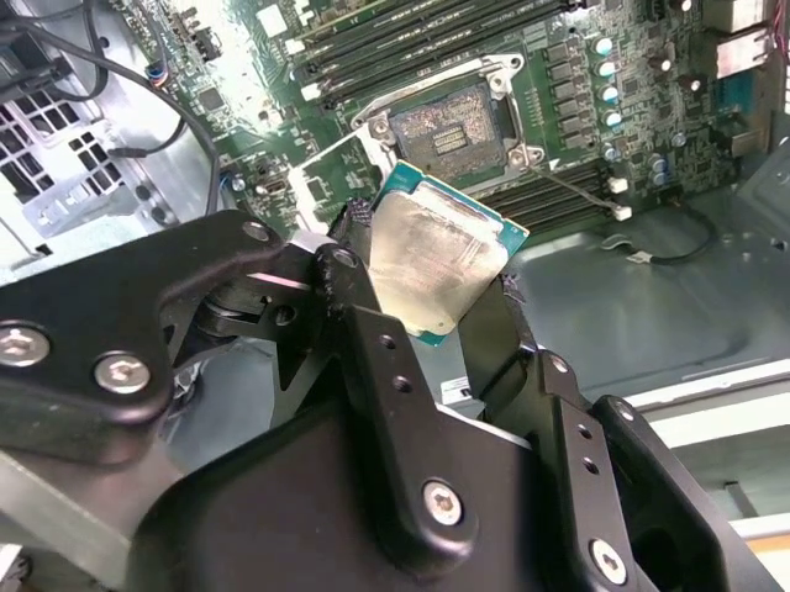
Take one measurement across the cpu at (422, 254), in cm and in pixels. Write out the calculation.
Physical span ≈ 4.1 cm
Edge pixels: (370, 225), (484, 290)
Span in pixels = sqrt((484 - 370)^2 + (290 - 225)^2) = 131 px
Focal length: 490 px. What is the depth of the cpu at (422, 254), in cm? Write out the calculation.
Distance = focal length * physical span / span in pixels = 490 * 4.1 / 131 = 15.3 cm
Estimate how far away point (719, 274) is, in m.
0.257
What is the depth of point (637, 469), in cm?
10.0
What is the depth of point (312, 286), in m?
0.109
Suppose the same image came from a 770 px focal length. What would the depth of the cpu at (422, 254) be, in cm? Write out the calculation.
Distance = focal length * physical span / span in pixels = 770 * 4.1 / 131 = 24.1 cm
